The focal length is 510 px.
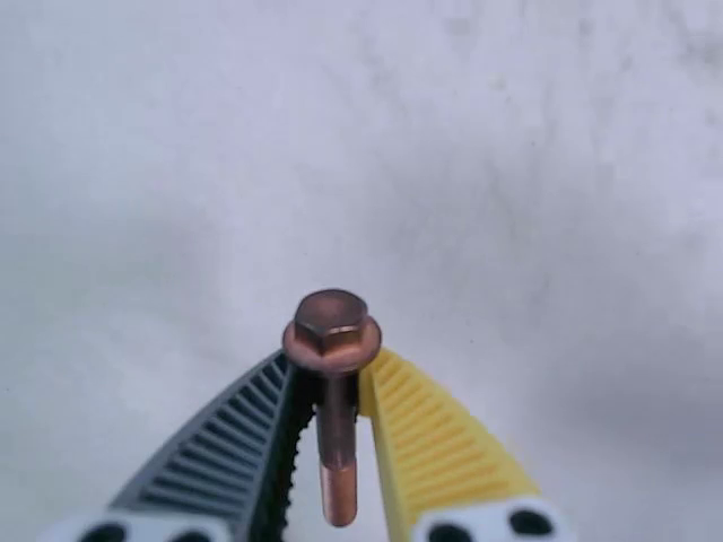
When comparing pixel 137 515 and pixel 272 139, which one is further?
pixel 272 139

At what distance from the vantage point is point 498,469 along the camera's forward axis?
0.09 metres

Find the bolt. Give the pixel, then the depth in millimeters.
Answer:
(330, 373), 111 millimeters

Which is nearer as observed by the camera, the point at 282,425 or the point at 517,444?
the point at 282,425

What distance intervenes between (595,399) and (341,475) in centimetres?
12.7

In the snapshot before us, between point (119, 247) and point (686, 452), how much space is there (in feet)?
0.82

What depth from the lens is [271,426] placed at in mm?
97

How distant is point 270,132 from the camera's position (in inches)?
7.23

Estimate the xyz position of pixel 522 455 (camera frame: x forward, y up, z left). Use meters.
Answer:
(0.224, -0.080, -0.070)

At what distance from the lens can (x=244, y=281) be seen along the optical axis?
204 mm

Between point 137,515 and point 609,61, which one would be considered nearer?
point 137,515

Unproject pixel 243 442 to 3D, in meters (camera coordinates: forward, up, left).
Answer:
(0.093, -0.030, 0.022)

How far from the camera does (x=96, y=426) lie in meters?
0.23

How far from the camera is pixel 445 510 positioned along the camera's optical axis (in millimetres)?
79

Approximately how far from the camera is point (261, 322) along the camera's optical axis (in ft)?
0.69

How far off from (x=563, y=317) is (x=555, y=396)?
0.117 ft

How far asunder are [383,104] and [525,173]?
57 millimetres

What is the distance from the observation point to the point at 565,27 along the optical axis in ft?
0.55
